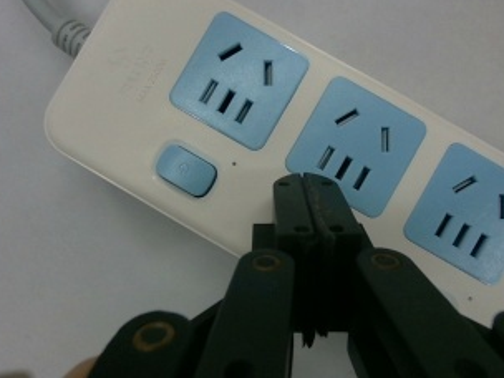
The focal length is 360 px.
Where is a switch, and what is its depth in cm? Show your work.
Pixel: (188, 171)
Endpoints: (159, 156), (211, 185)
Size in pixels = sqrt((211 - 159)^2 + (185 - 156)^2) = 60 px
Real size: about 1.9 cm
Distance = focal length * real size / size in pixels = 360 * 1.9 / 60 = 11.4 cm
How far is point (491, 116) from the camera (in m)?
0.145
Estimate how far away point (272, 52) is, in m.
0.120
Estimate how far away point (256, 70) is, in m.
0.119
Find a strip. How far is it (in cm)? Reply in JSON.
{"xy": [312, 130], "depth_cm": 11.9}
